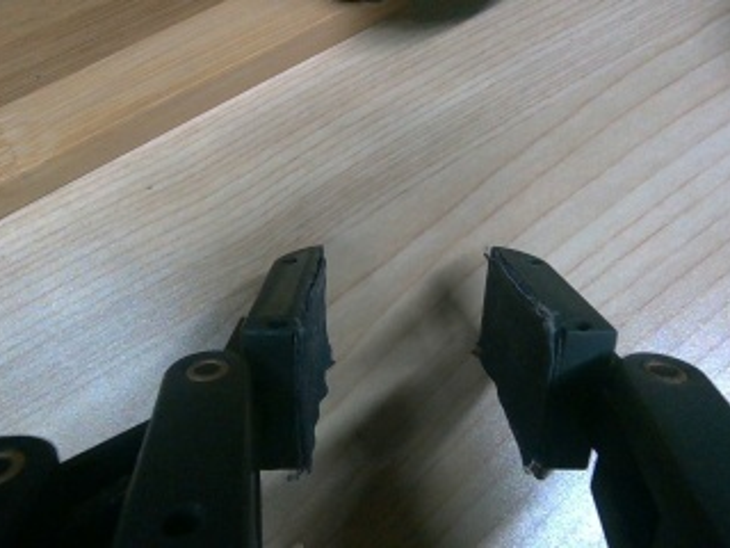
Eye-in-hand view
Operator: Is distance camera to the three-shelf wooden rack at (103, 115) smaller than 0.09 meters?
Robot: No
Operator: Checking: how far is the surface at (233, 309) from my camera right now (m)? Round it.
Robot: 0.11 meters
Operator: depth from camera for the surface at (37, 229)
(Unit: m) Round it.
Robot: 0.12 meters
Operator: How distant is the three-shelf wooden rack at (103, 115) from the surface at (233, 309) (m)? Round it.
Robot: 0.06 meters
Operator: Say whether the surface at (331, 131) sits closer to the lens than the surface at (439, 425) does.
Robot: No
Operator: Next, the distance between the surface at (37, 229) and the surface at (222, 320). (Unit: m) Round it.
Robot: 0.05 meters
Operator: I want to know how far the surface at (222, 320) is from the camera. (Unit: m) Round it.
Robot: 0.11 meters
